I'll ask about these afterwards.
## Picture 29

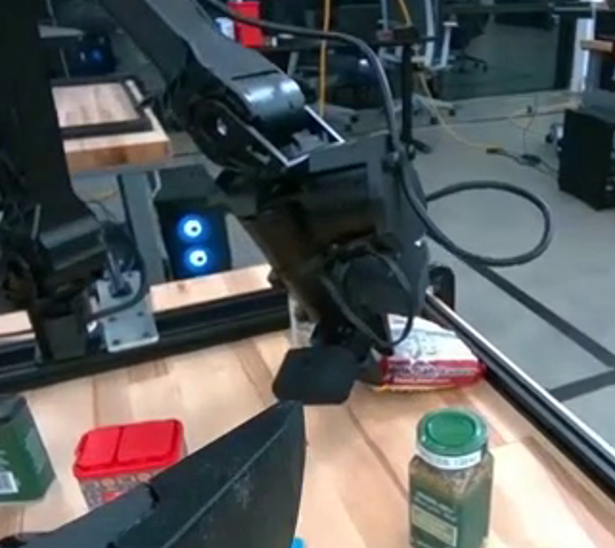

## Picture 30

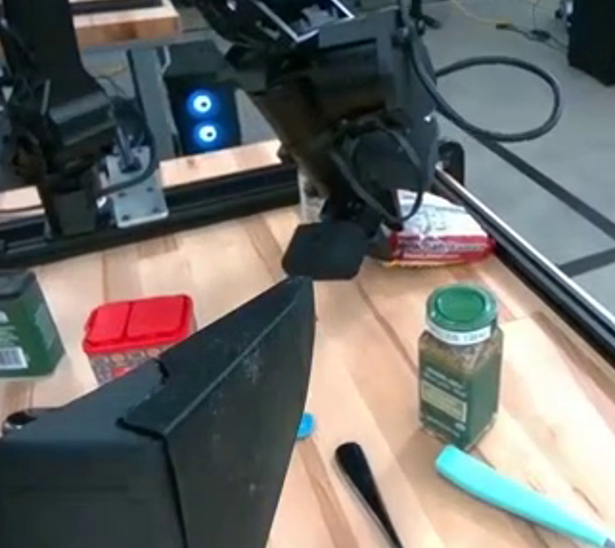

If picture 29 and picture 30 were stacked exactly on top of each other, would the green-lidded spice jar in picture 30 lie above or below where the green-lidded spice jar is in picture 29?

Above

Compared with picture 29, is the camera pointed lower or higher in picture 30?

Lower

